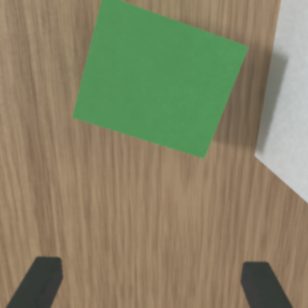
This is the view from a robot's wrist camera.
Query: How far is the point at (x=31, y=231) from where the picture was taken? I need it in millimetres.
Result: 209 millimetres.
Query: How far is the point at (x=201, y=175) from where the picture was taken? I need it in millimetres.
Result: 200 millimetres.
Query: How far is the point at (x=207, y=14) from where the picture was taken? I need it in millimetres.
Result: 170 millimetres.
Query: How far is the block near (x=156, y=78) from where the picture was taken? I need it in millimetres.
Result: 135 millimetres.
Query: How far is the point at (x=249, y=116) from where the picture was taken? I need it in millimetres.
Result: 188 millimetres.
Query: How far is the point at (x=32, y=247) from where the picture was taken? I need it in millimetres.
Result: 213 millimetres.
